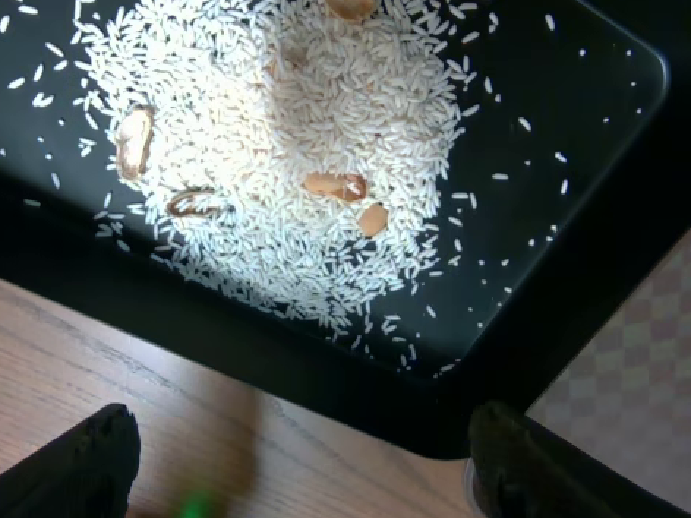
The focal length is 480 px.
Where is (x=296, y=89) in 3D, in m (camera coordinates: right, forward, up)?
(-0.019, 0.175, 0.063)

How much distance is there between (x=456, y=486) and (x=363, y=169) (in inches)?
7.50

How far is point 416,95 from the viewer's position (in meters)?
0.18

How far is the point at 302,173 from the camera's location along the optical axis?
0.615 ft

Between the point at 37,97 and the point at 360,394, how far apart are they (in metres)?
0.18

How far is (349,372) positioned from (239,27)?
0.492ft

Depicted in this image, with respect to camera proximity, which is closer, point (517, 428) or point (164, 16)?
point (517, 428)

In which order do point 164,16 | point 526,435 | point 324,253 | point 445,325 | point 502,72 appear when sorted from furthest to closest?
1. point 445,325
2. point 324,253
3. point 502,72
4. point 164,16
5. point 526,435

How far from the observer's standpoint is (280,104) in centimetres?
17.7

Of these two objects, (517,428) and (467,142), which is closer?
(517,428)

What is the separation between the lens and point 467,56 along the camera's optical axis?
18.0cm

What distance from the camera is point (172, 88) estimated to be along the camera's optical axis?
0.565 ft

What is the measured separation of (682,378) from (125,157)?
0.28m

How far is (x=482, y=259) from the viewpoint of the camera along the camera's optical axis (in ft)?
0.70

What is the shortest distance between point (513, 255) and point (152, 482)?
222mm

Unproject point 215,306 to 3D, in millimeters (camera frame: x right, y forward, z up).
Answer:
(-58, 206, -21)

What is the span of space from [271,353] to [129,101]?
4.54 inches

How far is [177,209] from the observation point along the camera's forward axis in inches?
7.45

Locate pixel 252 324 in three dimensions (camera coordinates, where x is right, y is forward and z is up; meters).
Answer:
(-0.042, 0.210, -0.029)

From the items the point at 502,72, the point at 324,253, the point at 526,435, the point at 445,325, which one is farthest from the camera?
the point at 445,325

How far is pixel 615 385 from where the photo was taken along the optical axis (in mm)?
248

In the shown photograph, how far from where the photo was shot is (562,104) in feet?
0.63
